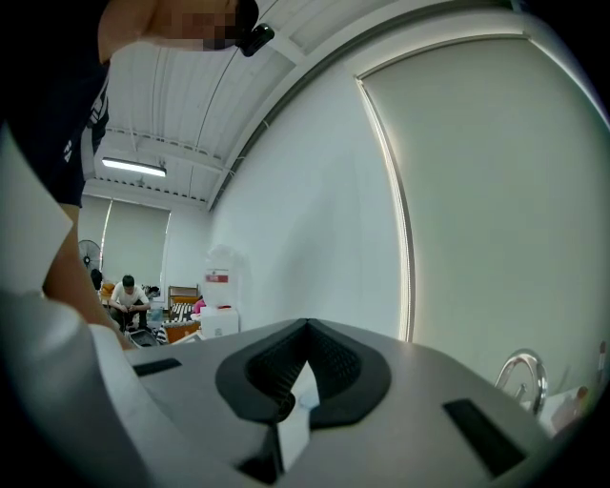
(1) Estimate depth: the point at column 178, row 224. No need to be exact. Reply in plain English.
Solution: About 2.9 m from the camera.
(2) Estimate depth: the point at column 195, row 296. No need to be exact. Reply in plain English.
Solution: About 2.9 m from the camera.
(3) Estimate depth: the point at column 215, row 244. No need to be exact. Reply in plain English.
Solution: About 2.2 m from the camera.
